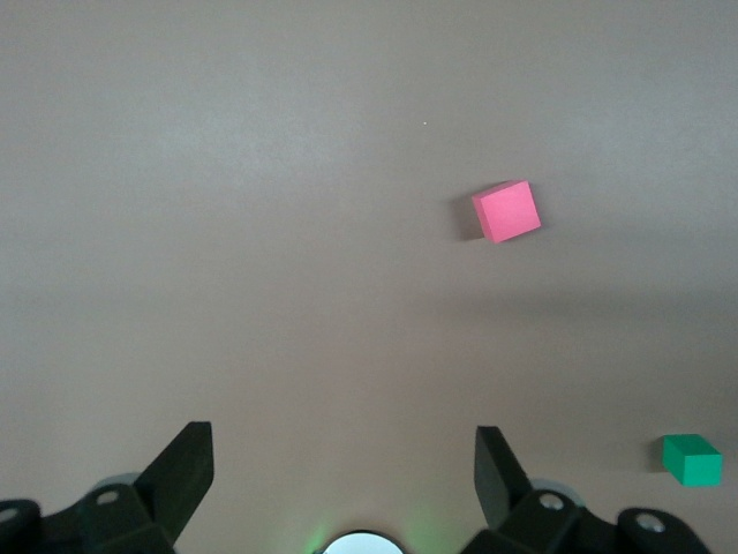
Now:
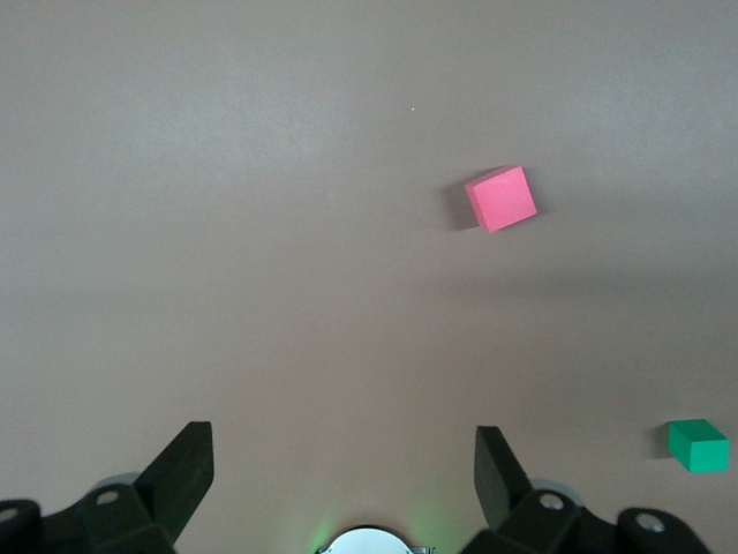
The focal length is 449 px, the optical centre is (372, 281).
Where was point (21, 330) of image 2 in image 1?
[31, 323]
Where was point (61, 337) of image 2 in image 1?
[70, 331]
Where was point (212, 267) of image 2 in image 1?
[223, 267]
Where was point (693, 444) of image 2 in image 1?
[687, 458]
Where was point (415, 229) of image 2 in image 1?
[423, 237]
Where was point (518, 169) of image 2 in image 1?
[524, 183]
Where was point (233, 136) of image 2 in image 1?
[250, 142]
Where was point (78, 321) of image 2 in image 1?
[89, 316]
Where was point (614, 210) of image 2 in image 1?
[614, 227]
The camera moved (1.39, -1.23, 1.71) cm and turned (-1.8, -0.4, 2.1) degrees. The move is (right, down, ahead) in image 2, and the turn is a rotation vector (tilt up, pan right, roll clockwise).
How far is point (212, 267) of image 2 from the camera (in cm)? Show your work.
In image 1: (223, 267)
Lens distortion: small
Corrected for the turn = (223, 267) rotated by (1.8, 0.4, -2.1) degrees = (226, 258)
Disparity in x = 226 − 212 = 14 px
Pixels from centre = 226 − 372 = -146 px
Depth = (focal length × move right − pixels from centre × move ahead) ÷ disparity = (449 × 1.39 − (-146) × 1.71) ÷ 14 = (624.11 − (-249.66)) ÷ 14 = 873.77 ÷ 14 = 62.4 cm
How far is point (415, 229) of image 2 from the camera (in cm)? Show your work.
In image 1: (423, 237)
Lens distortion: small
Corrected for the turn = (423, 237) rotated by (1.8, 0.4, -2.1) degrees = (424, 221)
Disparity in x = 424 − 415 = 9 px, too small to triangulate
Estimated depth ≈ 59.4 cm
